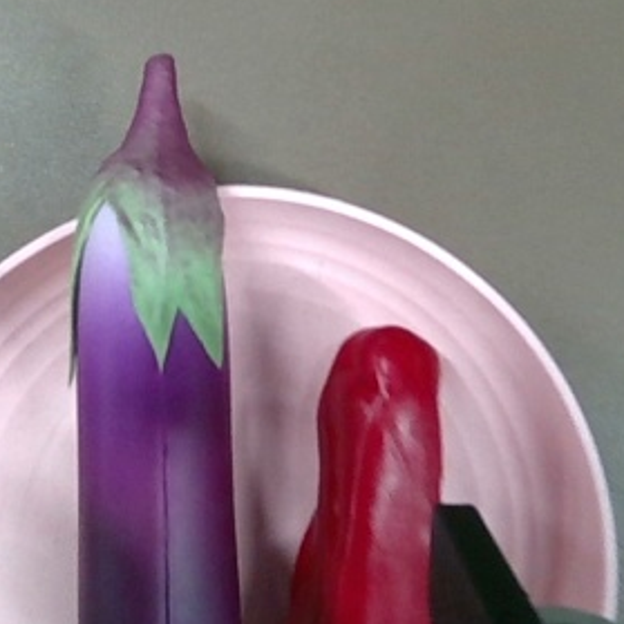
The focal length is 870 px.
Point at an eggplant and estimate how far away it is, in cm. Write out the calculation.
Pixel: (157, 484)
Opposite edges: (77, 406), (229, 402)
Apparent size = sqrt((229 - 77)^2 + (406 - 402)^2) = 152 px
True size ≈ 3.4 cm
Distance = focal length * true size / apparent size = 870 * 3.4 / 152 = 19.5 cm
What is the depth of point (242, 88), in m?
0.252
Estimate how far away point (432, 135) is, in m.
0.253
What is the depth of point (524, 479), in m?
0.234
